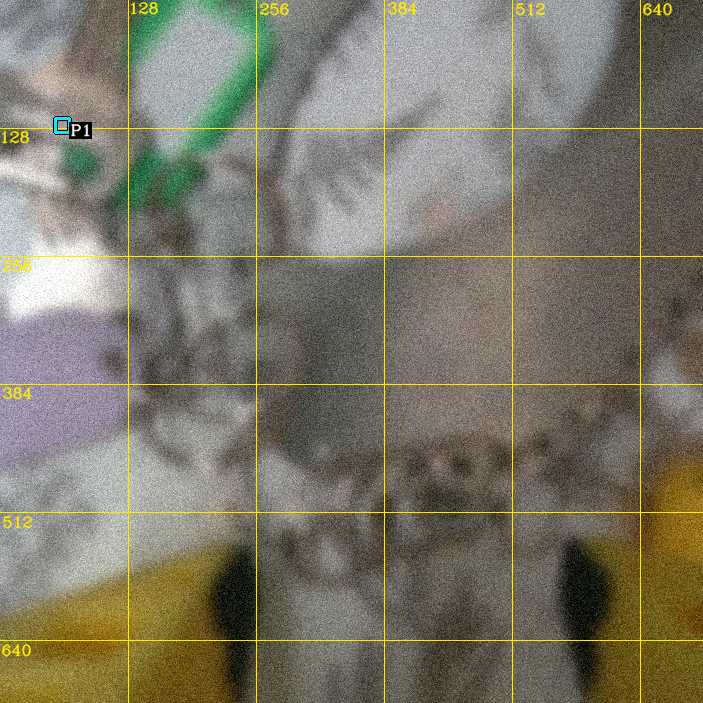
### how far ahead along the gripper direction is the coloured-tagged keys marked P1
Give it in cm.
3.6 cm

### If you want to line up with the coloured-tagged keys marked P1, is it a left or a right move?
Left

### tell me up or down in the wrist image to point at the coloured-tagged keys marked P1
Up

